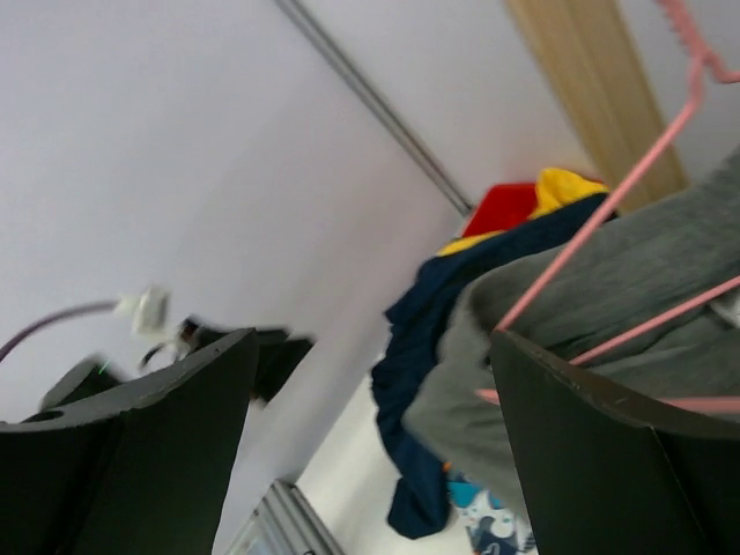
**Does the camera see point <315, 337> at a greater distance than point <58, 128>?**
Yes

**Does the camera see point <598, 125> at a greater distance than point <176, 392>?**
Yes

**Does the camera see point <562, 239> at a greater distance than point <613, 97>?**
Yes

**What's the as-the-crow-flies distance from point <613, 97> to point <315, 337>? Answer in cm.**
71.8 cm

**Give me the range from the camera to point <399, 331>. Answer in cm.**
73.6 cm

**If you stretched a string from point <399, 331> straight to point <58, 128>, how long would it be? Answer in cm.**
56.9 cm

